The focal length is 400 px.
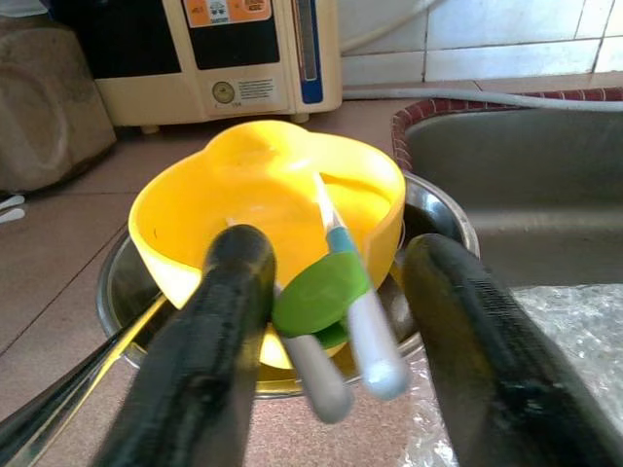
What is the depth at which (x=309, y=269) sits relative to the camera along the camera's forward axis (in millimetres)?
105

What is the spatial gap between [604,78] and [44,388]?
0.573 metres

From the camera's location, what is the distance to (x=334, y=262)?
0.102 m

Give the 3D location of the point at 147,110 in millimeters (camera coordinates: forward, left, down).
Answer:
(358, 153, -110)

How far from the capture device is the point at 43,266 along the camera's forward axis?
0.233 metres

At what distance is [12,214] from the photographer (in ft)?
0.918

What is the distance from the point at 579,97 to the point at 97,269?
0.464 metres

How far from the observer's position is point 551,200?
0.447m

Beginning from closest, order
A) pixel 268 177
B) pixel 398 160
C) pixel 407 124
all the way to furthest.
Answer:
pixel 268 177
pixel 398 160
pixel 407 124

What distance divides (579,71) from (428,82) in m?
0.174

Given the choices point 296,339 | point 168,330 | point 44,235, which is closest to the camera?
point 168,330

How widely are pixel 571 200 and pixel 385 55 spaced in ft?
0.900

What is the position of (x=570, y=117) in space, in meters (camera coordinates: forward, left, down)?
(0.393, -0.261, -0.114)

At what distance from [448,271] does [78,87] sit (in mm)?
344

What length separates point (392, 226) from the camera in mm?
144

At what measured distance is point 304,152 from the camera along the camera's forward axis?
8.39 inches

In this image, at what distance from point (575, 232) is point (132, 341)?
0.483m

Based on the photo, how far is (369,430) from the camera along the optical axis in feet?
0.411

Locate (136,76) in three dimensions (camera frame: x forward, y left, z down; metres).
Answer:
(0.341, 0.155, -0.134)

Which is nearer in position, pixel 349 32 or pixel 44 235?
pixel 44 235

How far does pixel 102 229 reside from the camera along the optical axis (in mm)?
260

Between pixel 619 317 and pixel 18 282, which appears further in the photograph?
pixel 18 282

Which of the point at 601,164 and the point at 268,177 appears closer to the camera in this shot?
the point at 268,177
